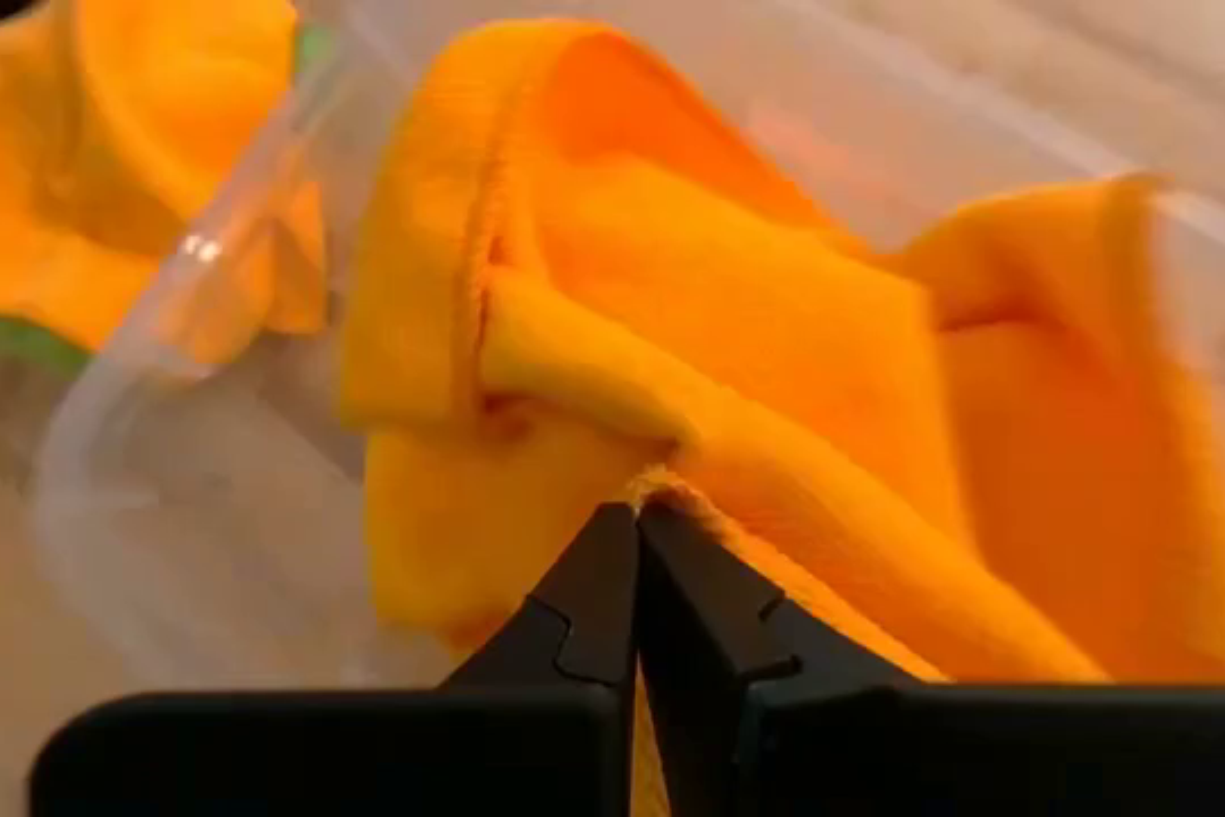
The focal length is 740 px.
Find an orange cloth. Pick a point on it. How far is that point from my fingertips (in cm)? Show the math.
Where the fingertips would meet: pixel (644, 534), depth ≈ 10.9 cm
Orange cloth: pixel (917, 411), depth ≈ 14.4 cm
Ahead = object depth − fingertip depth = 14.4 − 10.9 = 3.5 cm
Right of the fingertips ≈ 5.7 cm
Down from the fingertips ≈ -1.8 cm
Total distance = √(ahead² + right² + down²) = √(3.5² + 5.7² + (-1.8)²) = 6.9 cm
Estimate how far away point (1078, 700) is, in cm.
3.5
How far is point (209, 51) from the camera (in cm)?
29.3
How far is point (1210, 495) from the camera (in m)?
0.154
